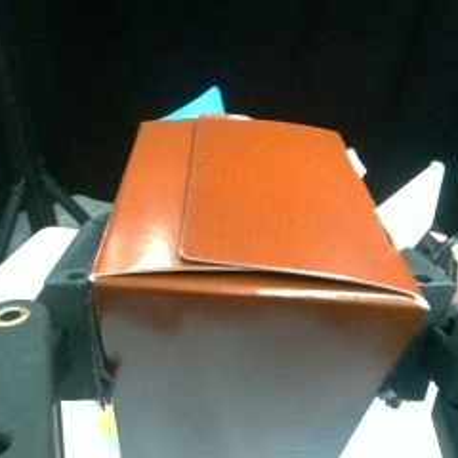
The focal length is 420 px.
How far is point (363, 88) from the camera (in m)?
1.06
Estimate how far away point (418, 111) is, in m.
1.04
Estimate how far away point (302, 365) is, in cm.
7.5
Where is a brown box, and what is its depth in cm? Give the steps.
Position in the image: (260, 302)
Opposite edges: (94, 289), (415, 283)
Size in pixels = √((415 - 94)² + (289 - 283)²) = 321 px
True size ≈ 5.2 cm
Distance from the camera = focal length · true size / size in pixels = 420 · 5.2 / 321 = 6.8 cm
